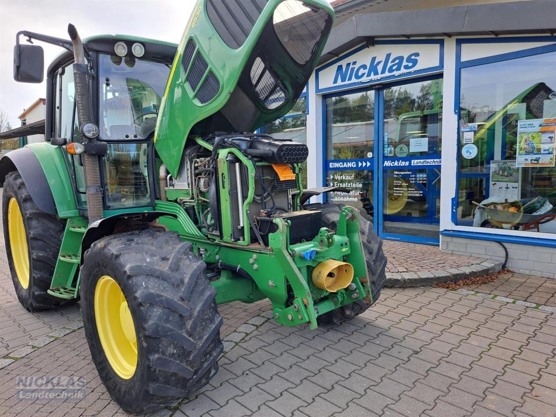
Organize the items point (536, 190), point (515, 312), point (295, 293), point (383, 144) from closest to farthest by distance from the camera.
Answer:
point (295, 293), point (515, 312), point (536, 190), point (383, 144)

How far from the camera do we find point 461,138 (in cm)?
581

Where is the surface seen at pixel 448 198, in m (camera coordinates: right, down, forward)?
(2.52, -0.14, 5.88)

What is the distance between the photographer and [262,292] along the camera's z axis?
3.04 m

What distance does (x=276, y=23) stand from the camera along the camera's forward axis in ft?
9.49

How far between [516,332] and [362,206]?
393cm

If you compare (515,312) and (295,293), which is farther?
(515,312)

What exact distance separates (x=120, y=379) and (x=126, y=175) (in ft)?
5.96

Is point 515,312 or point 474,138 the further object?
point 474,138

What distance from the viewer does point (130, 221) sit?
304 centimetres

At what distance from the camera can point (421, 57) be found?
19.9 feet

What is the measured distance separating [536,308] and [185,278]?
12.4ft

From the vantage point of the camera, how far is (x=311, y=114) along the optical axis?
763 centimetres

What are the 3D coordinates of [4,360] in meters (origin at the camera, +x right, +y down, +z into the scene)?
(-2.33, 1.30, 3.39)

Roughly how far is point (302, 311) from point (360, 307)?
3.63ft

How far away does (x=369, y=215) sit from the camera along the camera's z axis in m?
7.29

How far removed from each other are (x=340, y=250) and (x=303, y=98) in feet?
18.0

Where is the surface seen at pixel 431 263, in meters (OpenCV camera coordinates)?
(2.12, 0.76, 5.48)

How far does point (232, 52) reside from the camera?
285 centimetres

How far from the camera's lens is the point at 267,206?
10.6ft

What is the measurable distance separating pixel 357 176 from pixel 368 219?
83 cm

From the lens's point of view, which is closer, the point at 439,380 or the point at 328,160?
the point at 439,380

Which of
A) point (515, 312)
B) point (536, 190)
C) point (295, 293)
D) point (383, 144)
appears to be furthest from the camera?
point (383, 144)
